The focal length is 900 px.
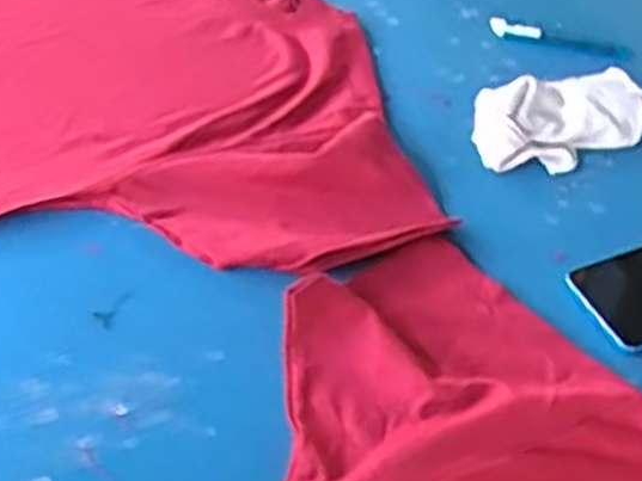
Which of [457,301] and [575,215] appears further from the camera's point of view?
[575,215]

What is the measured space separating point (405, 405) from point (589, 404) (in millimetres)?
118

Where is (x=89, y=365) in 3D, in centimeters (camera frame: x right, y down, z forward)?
(-15.5, 8.4, 58.5)

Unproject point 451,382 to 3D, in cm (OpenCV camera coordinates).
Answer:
(8.3, 9.3, 58.4)

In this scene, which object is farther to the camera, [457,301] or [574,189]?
[574,189]

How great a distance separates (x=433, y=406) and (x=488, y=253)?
5.75 inches

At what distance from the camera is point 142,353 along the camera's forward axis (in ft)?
1.945

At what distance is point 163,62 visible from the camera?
2.628 ft

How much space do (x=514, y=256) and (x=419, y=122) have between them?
0.162 meters

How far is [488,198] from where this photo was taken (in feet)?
2.345

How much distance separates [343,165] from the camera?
69.4cm

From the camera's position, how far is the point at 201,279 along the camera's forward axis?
0.631m

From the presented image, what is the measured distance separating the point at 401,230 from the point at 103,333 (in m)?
0.226

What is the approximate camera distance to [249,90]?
77.6 cm

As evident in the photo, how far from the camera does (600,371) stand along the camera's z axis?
0.610 m

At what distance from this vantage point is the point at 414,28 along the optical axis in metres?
0.870

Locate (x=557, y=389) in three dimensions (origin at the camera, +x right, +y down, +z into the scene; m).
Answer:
(0.152, 0.098, 0.587)

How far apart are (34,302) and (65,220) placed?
0.080 m

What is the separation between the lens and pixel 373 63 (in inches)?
32.25

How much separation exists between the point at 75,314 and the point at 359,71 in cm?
34.9
